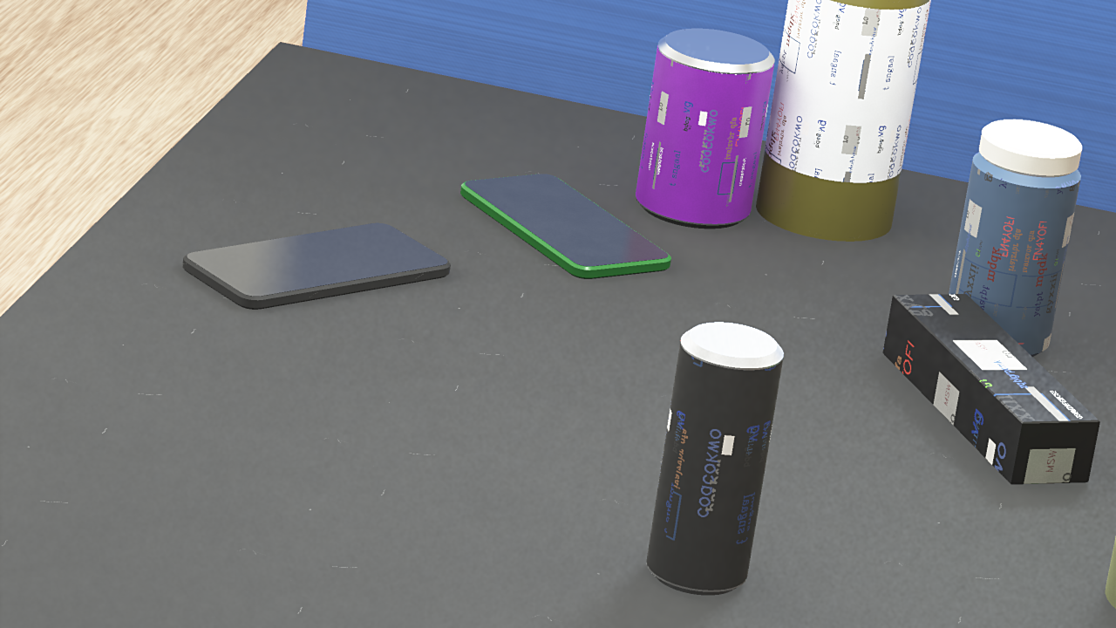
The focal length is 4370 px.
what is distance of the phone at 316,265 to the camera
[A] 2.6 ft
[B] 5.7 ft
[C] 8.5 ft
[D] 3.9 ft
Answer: [C] 8.5 ft
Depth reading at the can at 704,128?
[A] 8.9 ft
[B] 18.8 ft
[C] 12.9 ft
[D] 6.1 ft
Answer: [A] 8.9 ft
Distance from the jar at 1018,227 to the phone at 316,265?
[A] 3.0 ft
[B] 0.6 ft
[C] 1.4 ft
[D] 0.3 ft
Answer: [C] 1.4 ft
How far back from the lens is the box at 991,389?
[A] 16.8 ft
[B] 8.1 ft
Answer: [B] 8.1 ft
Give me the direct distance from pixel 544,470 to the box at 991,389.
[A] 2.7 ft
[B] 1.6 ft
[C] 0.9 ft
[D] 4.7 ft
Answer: [C] 0.9 ft
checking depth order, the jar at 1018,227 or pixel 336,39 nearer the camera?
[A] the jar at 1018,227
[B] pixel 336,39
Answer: [A] the jar at 1018,227
